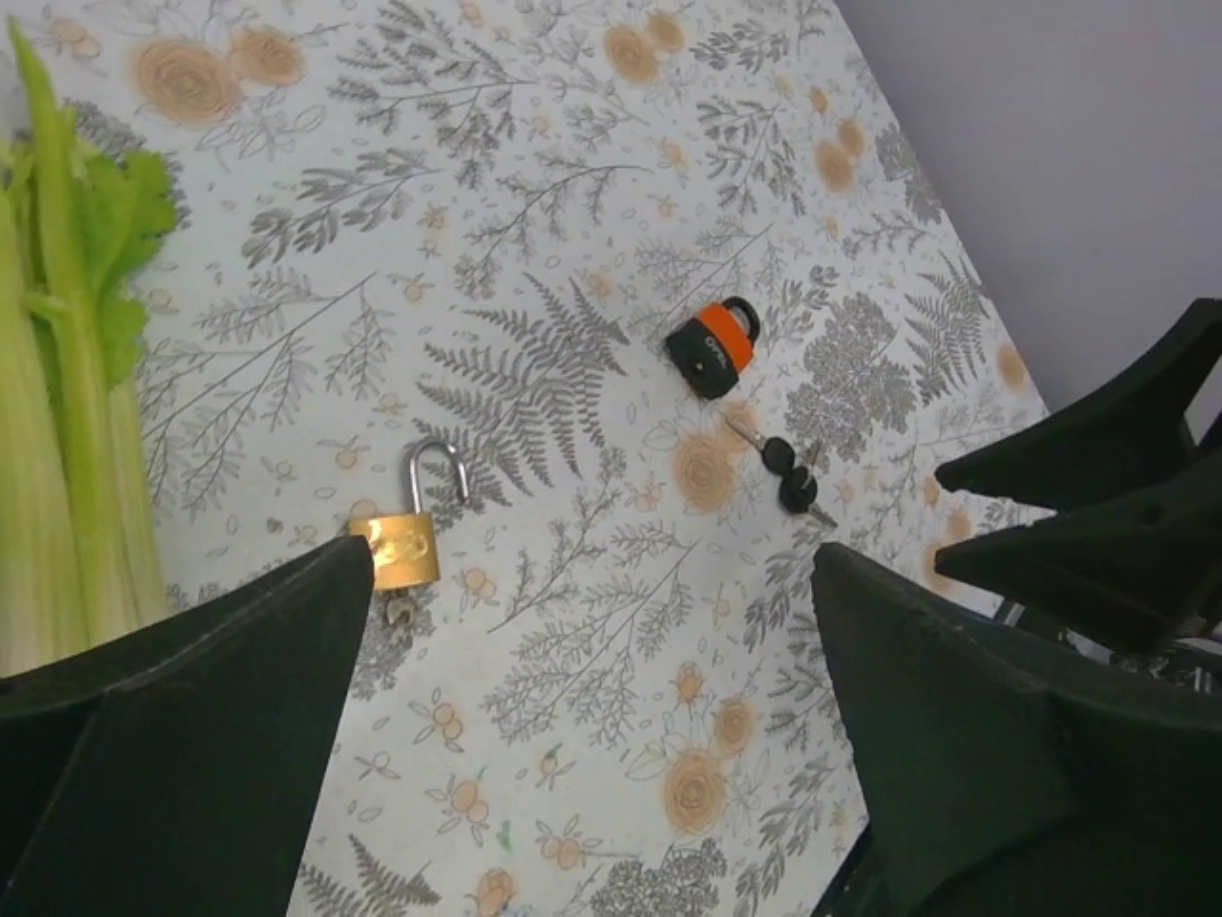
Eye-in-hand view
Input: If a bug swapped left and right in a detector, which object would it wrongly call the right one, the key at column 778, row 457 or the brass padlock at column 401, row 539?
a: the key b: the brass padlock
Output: b
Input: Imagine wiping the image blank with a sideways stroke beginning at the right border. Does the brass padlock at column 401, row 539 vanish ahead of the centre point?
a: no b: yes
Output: a
